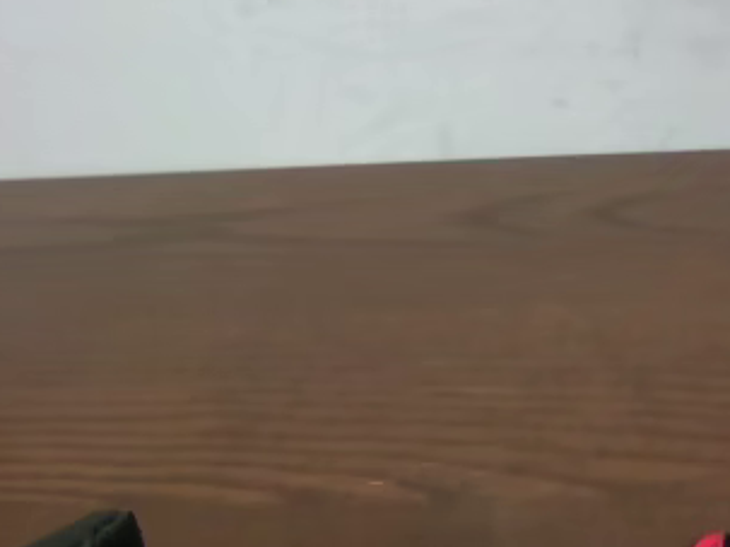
Depth-wise, point 487,519 or point 56,116: which comes first?
Answer:
point 487,519
What is the range offset of point 174,107 behind point 162,275 in centimeters?
Answer:
10.2
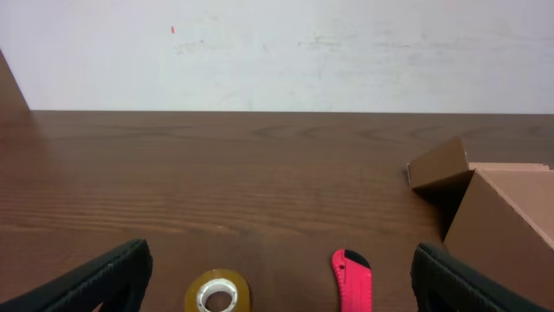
Depth-wise, point 433,279 or point 215,267: which comes first?
Answer:
point 433,279
What is the range offset of point 363,113 behind point 385,183 in centimeters?
Answer:
19.9
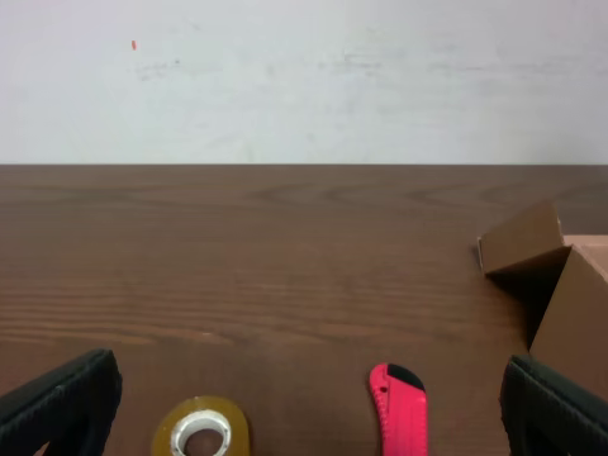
Depth-wise, point 445,284 or point 598,145: which comes first?
Answer:
point 445,284
What is the range offset of point 88,246 behind point 487,338 in centimeters?
Answer:
10.7
